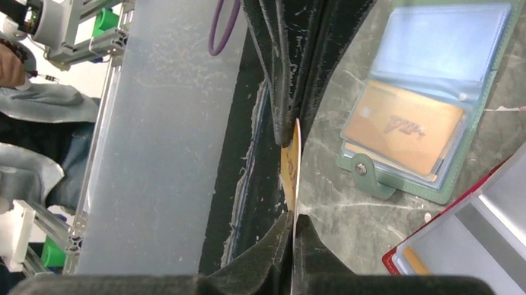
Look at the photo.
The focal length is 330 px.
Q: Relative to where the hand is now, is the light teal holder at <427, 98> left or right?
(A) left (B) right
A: B
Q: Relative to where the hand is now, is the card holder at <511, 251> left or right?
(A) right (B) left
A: A
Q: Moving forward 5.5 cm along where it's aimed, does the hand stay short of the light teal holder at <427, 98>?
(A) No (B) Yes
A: B
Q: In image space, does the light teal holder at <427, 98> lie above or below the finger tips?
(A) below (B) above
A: B
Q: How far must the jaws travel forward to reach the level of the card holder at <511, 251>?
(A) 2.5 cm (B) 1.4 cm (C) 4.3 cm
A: B
